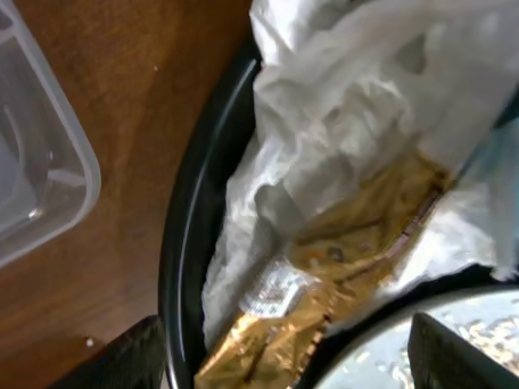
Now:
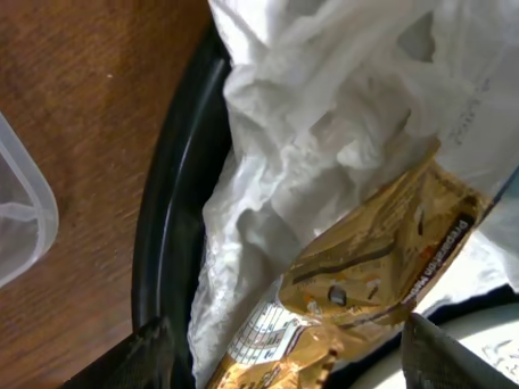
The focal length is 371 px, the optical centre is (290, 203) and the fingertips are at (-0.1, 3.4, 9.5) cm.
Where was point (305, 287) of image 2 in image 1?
[308, 247]
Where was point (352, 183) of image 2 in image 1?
[352, 169]
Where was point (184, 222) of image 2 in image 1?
[209, 196]
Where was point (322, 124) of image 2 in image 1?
[330, 119]
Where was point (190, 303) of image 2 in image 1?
[207, 266]
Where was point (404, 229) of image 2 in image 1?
[392, 203]
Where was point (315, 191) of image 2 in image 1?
[321, 175]
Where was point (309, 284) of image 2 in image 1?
[311, 246]
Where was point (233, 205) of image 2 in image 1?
[255, 178]
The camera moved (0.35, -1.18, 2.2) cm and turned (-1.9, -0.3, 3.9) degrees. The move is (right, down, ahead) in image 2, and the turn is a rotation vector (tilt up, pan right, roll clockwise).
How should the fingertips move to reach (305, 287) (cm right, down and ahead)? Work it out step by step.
Same point in image 1: (308, 247)
Lens distortion: small
Corrected for the turn = (308, 247) rotated by (1.9, 0.3, -3.9) degrees = (312, 233)
Parallax in y = 233 − 287 = -54 px
Pixels from centre = 233 − 203 = 30 px
Depth = (focal length × move down − pixels from centre × move ahead) / parallax = (371 × (-1.18) − 30 × 2.2) / (-54) = (-437.78 − 66) / (-54) = -503.78 / (-54) = 9.3 cm
Right of the camera = (x − centre x) × depth / focal length = (305 − 290) × 9.3 / 371 = 0.4 cm
Down from the camera = (y − centre y) × depth / focal length = (287 − 203) × 9.3 / 371 = 2.1 cm
Offset = (right, down, depth) − fingertips = (0.4, 2.1, 9.3) − (-0.1, 3.4, 9.5) = (0.5, -1.3, -0.2) cm
Between the fingers? maybe
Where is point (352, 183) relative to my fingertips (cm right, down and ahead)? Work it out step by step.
Same point in image 1: (352, 169)
Lens distortion: small
Corrected for the turn = (352, 169) rotated by (1.9, 0.3, -3.9) degrees = (351, 152)
Parallax in y = 152 − 183 = -31 px
Pixels from centre = 152 − 203 = -51 px
Depth = (focal length × move down − pixels from centre × move ahead) / parallax = (371 × (-1.18) − (-51) × 2.2) / (-31) = (-437.78 − (-112.2)) / (-31) = -325.58 / (-31) = 10.5 cm
Right of the camera = (x − centre x) × depth / focal length = (352 − 290) × 10.5 / 371 = 1.8 cm
Down from the camera = (y − centre y) × depth / focal length = (183 − 203) × 10.5 / 371 = -0.6 cm
Offset = (right, down, depth) − fingertips = (1.8, -0.6, 10.5) − (-0.1, 3.4, 9.5) = (1.9, -4.0, 1.0) cm
Between the fingers? no
